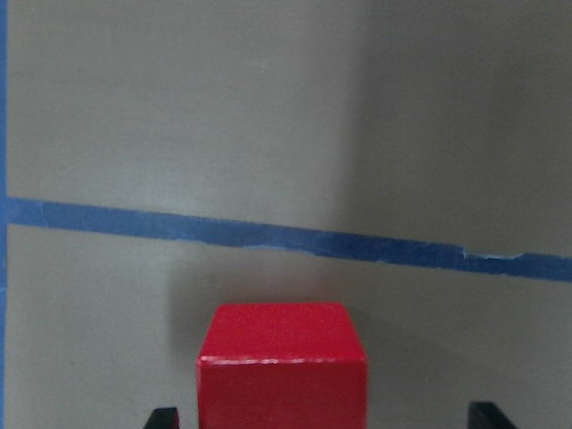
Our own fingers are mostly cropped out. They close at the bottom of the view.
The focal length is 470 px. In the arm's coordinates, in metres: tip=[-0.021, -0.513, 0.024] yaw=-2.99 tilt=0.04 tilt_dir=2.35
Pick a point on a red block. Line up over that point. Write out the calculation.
Red block: at (281, 367)
Where the gripper would land: (319, 415)
Gap right in the image ~ -0.012 m
Gap up in the image ~ 0.027 m
Image right, in the arm's axes = (cos(yaw), sin(yaw)) = (cos(-2.99), sin(-2.99)) = (-0.989, -0.151)
Image up, in the arm's axes = (-sin(yaw), cos(yaw)) = (0.151, -0.989)
Move = gap right * image right + gap up * image up = -0.012 * (-0.989, -0.151) + 0.027 * (0.151, -0.989) = (0.016, -0.025) m
Goal = tip + move = (-0.021, -0.513) + (0.016, -0.025) = (-0.005, -0.538) m
Distance to move = sqrt(0.016**2 + (-0.025)**2) = 0.030 m
Lined up to begin with (within 0.02 m)? 0.030 >= 0.02, so no
